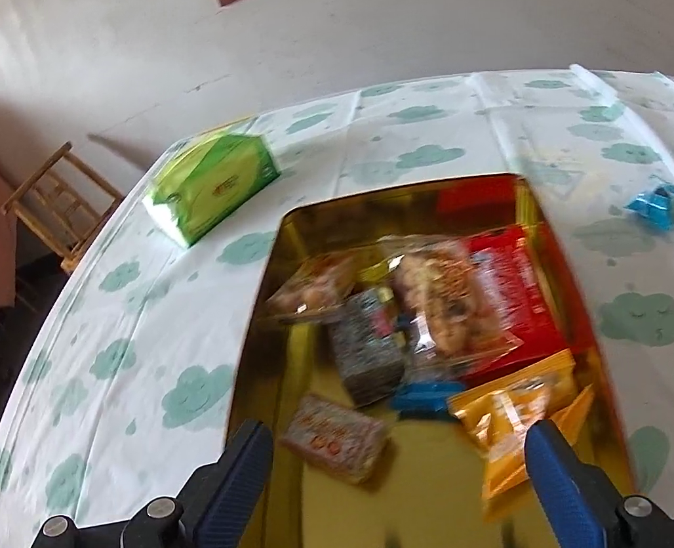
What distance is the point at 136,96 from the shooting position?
4.289ft

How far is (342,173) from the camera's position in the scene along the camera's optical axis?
0.414m

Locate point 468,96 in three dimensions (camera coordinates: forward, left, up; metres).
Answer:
(0.482, -0.165, 0.242)

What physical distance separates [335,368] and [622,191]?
0.282m

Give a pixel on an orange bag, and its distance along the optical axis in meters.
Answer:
[516, 419], 0.159 meters

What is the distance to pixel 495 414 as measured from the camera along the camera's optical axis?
171 mm

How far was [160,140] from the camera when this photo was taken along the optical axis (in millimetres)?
1440

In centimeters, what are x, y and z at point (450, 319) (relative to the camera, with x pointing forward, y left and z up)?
(19.9, -5.8, -2.3)

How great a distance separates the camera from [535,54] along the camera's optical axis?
1.013m

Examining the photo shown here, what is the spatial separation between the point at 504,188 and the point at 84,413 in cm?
38.7

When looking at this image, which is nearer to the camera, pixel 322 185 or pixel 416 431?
pixel 416 431

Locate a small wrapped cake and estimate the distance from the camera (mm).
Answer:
(336, 445), 183 mm

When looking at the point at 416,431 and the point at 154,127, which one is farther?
the point at 154,127

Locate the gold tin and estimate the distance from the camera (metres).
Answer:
(270, 283), 0.252 metres

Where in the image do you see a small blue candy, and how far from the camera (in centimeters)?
(657,202), 23.6 centimeters

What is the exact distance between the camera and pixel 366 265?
27.9 cm

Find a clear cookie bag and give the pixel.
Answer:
(444, 300)

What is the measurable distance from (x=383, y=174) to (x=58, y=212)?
4.913 feet

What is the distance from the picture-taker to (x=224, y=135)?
0.425 m

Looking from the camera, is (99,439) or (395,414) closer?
(395,414)

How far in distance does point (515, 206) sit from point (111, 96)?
1.611m

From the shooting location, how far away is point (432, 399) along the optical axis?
197mm

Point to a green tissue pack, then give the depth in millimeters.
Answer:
(214, 182), 401 millimeters
